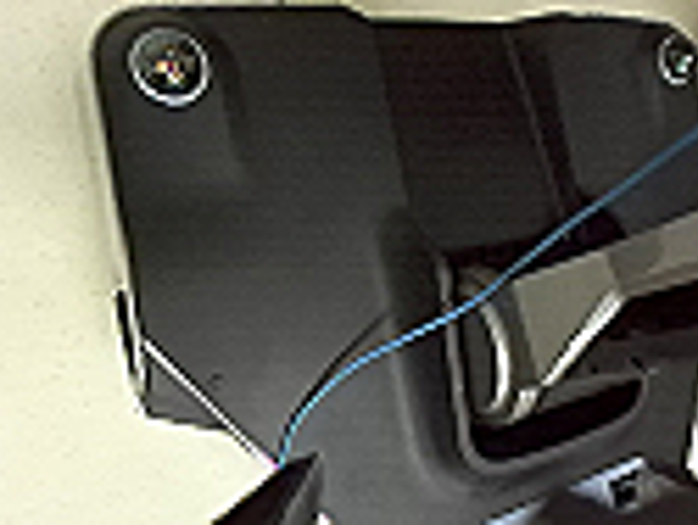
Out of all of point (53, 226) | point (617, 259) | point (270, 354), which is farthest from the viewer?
point (53, 226)

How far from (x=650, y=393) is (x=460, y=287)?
0.933 ft

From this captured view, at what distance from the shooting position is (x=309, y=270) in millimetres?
404

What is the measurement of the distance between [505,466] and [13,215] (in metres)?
0.593

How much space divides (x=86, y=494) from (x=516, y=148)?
0.637 meters

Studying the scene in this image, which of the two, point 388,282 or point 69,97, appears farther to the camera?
point 69,97

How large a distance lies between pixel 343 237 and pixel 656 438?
391mm

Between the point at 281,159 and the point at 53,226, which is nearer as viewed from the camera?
the point at 281,159

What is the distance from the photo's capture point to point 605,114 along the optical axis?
514mm

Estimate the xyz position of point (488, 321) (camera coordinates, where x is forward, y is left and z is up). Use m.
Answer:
(0.354, -0.100, -0.042)

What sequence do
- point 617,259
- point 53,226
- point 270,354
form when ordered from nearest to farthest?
1. point 617,259
2. point 270,354
3. point 53,226

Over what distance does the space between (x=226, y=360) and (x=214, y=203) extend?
0.118m

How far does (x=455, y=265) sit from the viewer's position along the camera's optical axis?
0.465 metres

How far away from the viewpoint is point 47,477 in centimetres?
62.5

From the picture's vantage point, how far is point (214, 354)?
1.259 ft

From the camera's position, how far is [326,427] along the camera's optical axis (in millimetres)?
392

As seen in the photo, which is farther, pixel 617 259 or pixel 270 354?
pixel 270 354

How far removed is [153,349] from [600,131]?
468 millimetres

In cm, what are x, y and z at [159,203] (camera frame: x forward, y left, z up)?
(38.6, 13.8, 4.3)

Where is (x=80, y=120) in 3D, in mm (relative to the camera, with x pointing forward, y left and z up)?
(633, 316, 170)

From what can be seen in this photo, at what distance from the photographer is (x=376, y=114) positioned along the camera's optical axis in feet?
1.409

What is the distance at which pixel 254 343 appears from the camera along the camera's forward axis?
39.0cm

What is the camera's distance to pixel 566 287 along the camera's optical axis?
0.315 meters
